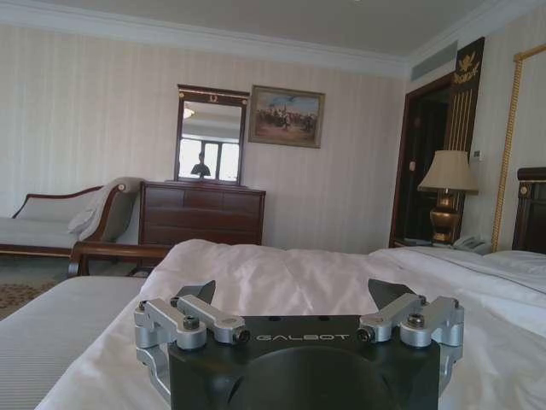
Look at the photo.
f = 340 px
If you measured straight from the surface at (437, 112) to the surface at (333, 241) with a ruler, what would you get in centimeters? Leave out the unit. 182
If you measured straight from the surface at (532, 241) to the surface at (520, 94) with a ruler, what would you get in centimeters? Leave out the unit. 102
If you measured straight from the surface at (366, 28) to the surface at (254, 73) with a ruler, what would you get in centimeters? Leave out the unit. 120
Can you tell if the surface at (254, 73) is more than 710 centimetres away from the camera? No
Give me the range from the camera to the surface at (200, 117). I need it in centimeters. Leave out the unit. 353
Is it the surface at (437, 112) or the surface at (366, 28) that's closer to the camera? surface at (366, 28)
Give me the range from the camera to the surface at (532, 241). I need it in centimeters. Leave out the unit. 206
